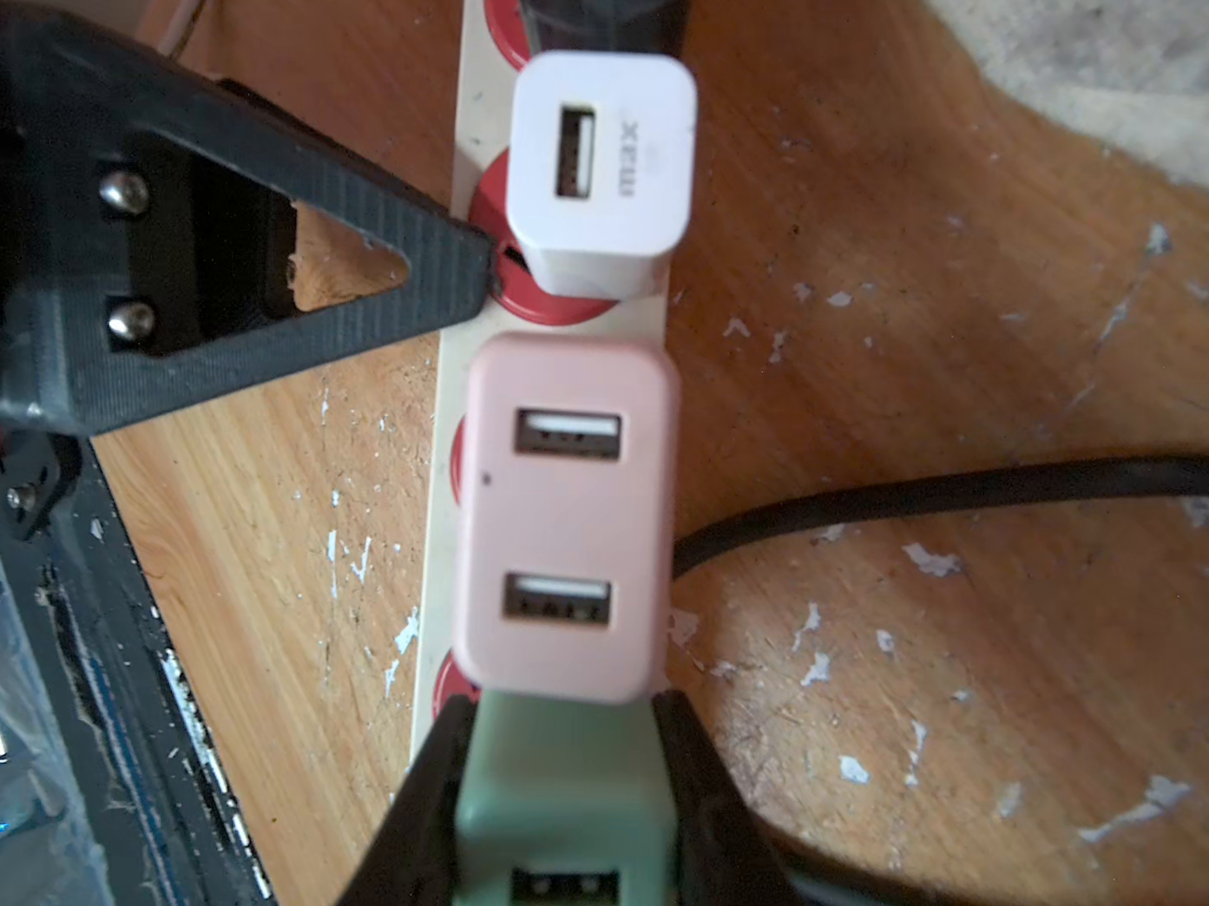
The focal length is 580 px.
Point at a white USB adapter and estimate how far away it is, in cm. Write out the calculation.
Location: (602, 110)
Edge pixels: (509, 169), (691, 180)
Apparent size = √((691 − 509)² + (180 − 169)²) = 182 px
Physical size ≈ 2.2 cm
Distance from the camera = focal length × physical size ÷ apparent size = 580 × 2.2 ÷ 182 = 7.0 cm
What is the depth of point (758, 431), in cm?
14.3
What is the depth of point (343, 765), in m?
0.211
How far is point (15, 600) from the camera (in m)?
0.323
